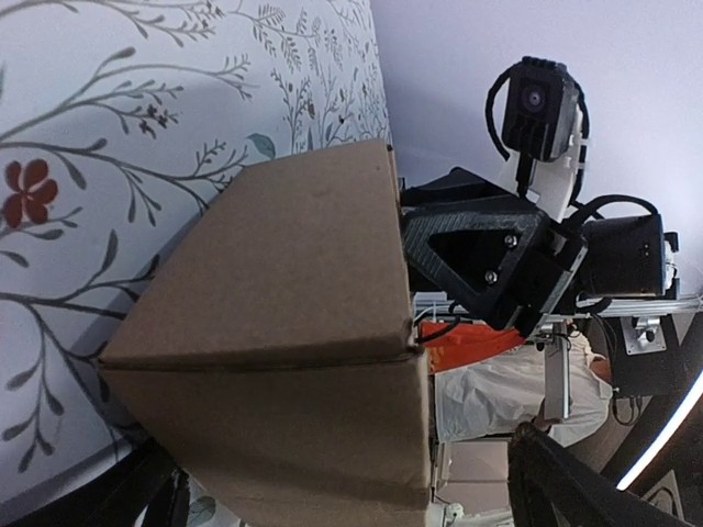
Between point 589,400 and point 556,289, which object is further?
point 589,400

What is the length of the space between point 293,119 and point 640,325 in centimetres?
86.8

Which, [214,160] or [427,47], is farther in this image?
[427,47]

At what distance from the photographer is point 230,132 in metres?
0.138

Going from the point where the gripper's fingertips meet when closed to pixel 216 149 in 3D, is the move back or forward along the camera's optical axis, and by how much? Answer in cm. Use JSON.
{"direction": "forward", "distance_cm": 3.7}

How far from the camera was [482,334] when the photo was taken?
0.911 m

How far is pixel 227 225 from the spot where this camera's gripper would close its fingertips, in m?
0.071

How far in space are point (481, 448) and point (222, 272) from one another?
410.6 cm

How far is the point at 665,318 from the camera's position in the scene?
2.251 ft

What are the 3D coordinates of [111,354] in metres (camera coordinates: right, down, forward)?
(-0.048, 0.020, 0.064)

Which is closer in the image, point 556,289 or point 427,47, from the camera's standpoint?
point 556,289

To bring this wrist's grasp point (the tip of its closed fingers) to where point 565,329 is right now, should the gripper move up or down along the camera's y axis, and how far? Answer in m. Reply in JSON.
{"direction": "down", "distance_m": 0.126}

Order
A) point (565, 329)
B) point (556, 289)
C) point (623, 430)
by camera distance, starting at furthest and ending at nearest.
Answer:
point (623, 430)
point (565, 329)
point (556, 289)

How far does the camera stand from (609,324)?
732mm

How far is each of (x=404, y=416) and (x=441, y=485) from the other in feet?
12.341

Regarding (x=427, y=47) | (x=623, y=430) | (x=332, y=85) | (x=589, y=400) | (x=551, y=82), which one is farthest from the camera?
(x=623, y=430)

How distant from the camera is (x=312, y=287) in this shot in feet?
0.227

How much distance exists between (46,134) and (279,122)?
13.0 centimetres

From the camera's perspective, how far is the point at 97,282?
78mm

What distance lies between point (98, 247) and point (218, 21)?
10.2cm

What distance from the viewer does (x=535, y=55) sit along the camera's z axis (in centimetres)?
47.0

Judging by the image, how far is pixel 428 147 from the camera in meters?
0.590

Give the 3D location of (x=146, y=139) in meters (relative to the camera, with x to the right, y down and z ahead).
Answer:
(-0.059, -0.034, 0.095)

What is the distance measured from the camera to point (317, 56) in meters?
0.235

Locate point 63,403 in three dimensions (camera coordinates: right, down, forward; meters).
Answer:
(-0.065, 0.033, 0.064)

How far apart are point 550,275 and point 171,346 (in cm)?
18.1

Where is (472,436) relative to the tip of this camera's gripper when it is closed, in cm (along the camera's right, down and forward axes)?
(46.0, 60.7, 113.5)
